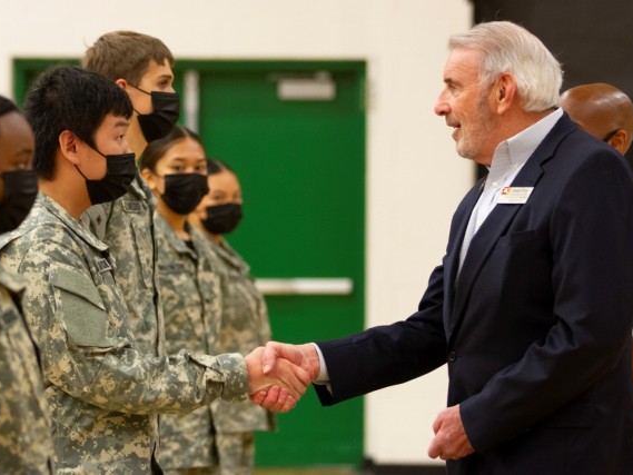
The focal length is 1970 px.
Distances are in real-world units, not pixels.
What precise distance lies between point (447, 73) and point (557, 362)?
1069 millimetres

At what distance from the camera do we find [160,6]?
11902 millimetres

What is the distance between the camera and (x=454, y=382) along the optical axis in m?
5.09

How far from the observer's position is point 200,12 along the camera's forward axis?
39.1 ft

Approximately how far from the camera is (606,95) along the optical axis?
20.9ft

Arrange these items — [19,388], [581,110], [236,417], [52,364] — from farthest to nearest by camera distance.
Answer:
[236,417] > [581,110] > [52,364] > [19,388]

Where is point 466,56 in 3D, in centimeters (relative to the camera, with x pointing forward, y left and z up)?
(525, -40, 48)

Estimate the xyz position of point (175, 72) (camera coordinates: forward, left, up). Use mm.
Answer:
(12168, 871, 1015)

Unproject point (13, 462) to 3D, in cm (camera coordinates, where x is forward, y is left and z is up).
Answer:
(367, 56, -42)

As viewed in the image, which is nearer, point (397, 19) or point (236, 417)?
point (236, 417)

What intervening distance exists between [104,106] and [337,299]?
7.35 metres

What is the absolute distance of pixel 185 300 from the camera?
27.1 feet

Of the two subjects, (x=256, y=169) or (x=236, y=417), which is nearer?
(x=236, y=417)

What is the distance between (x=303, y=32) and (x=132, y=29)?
102 centimetres

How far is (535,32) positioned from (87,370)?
6.89m

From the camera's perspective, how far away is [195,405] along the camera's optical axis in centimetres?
496

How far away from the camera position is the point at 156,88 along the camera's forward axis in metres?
6.44

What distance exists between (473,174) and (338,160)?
102cm

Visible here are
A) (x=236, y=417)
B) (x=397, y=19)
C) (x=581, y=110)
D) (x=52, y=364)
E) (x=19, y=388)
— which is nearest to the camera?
(x=19, y=388)

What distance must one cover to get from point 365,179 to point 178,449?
424 cm

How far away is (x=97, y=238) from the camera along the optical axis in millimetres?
5204

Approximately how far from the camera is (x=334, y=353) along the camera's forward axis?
5.78 meters

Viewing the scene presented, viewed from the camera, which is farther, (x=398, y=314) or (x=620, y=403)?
(x=398, y=314)
